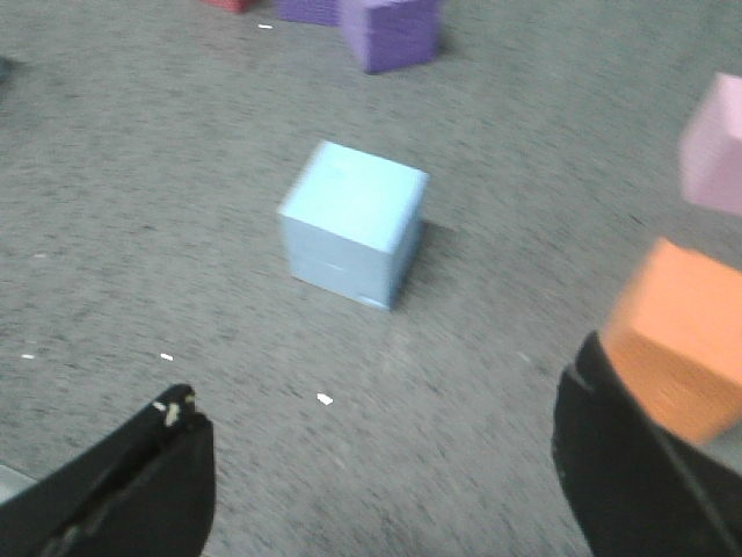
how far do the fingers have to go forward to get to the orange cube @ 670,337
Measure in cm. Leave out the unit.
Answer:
13
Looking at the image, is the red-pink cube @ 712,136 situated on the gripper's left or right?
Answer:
right
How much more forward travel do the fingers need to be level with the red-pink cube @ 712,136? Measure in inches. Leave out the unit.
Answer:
11
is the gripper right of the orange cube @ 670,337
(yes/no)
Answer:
no
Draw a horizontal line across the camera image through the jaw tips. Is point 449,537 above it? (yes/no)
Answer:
no
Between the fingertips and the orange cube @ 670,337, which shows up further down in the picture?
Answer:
the fingertips
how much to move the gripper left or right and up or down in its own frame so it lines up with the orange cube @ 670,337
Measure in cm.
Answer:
13 right / 5 down
